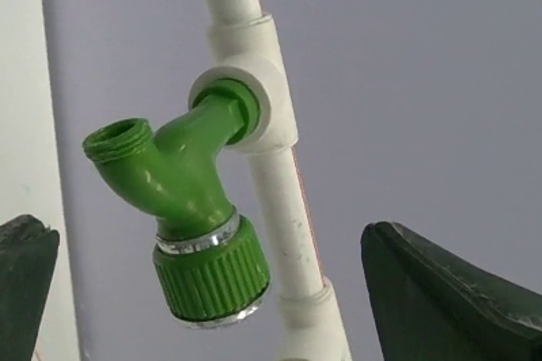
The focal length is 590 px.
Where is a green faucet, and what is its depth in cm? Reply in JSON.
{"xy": [155, 167], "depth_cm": 17.4}
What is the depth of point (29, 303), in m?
0.127
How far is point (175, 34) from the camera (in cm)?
77.4
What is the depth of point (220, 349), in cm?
72.8
